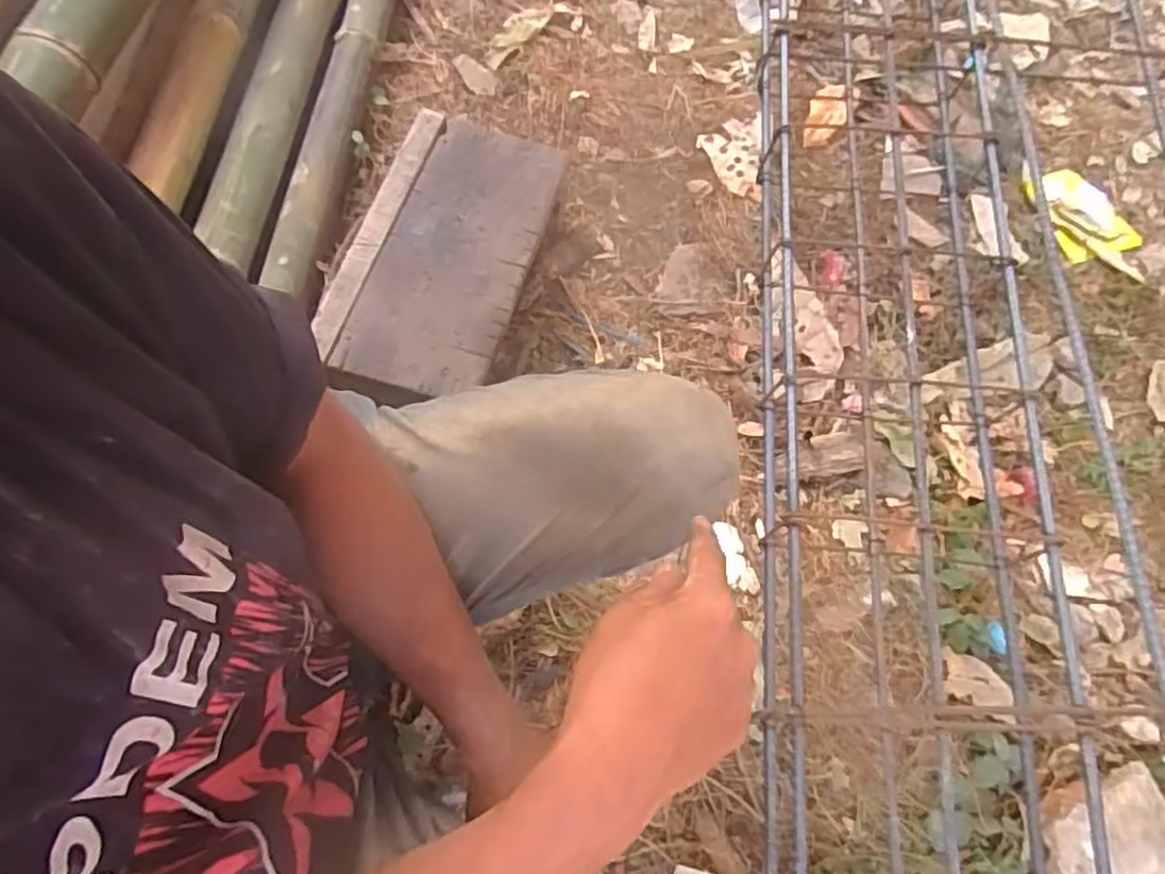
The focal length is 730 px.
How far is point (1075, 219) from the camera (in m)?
0.996
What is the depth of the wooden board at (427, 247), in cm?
80.4
